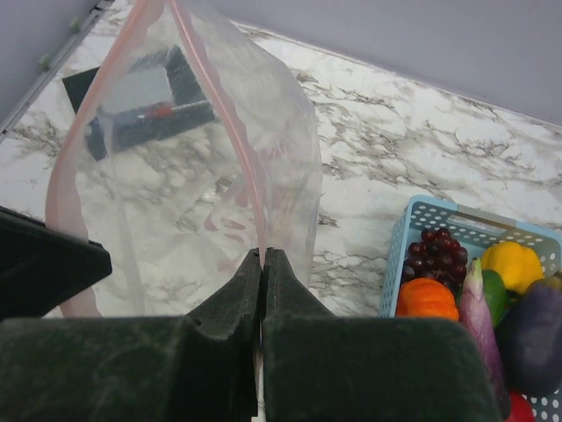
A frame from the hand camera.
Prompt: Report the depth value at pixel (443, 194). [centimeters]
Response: 55.7 centimeters

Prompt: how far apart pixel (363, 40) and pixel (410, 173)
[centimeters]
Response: 26.1 centimeters

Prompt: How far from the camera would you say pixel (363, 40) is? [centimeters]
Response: 61.7 centimeters

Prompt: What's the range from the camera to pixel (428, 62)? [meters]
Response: 0.611 meters

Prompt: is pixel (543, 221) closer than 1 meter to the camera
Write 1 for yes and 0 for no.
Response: 1

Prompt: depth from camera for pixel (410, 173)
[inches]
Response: 22.3 inches

